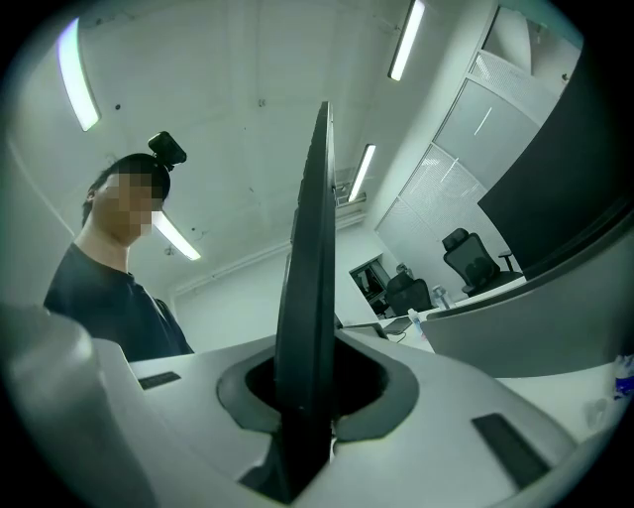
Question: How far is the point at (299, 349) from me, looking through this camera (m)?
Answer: 0.06

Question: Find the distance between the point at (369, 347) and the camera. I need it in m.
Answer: 0.07

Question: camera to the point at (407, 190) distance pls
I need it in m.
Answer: 2.64

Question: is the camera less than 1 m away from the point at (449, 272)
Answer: No

